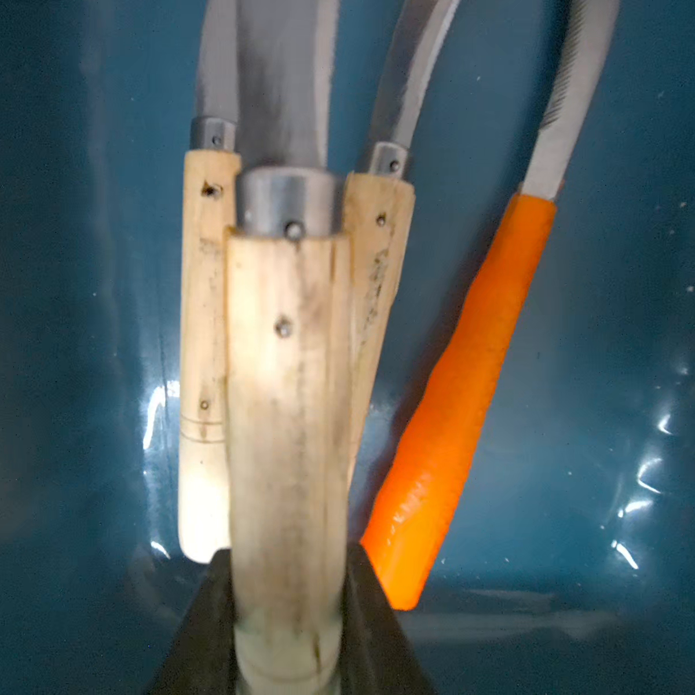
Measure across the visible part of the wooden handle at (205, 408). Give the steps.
Real size ≈ 12.5 cm
Edge pixels: (201, 562), (212, 151)
Size in pixels = √((212 − 201)² + (562 − 151)²) = 411 px
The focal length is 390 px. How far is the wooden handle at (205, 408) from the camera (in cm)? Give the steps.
Distance from the camera = focal length × real size ÷ size in pixels = 390 × 12.5 ÷ 411 = 11.9 cm
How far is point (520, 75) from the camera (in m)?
0.12
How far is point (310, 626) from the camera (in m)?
0.07
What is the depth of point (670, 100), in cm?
12.7
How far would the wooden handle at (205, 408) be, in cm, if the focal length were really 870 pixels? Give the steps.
Distance from the camera = focal length × real size ÷ size in pixels = 870 × 12.5 ÷ 411 = 26.5 cm
